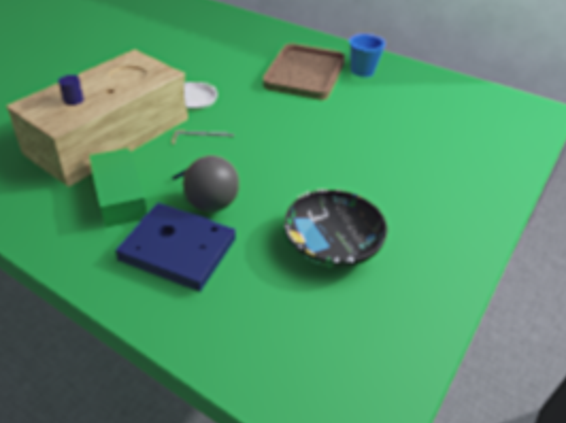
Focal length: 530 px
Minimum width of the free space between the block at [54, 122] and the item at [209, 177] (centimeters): 10.9 cm
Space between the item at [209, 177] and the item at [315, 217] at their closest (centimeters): 5.4 cm
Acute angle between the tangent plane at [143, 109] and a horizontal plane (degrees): 89°
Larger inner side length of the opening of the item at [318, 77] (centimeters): 11.3 cm
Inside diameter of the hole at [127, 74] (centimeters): 4.5 cm
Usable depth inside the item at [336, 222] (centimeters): 2.5 cm
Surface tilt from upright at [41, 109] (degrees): 90°
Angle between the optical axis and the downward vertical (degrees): 47°
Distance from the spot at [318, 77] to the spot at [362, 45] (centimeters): 8.5 cm
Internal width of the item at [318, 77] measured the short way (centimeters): 8.2 cm
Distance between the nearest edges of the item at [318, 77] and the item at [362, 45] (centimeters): 1.1 cm
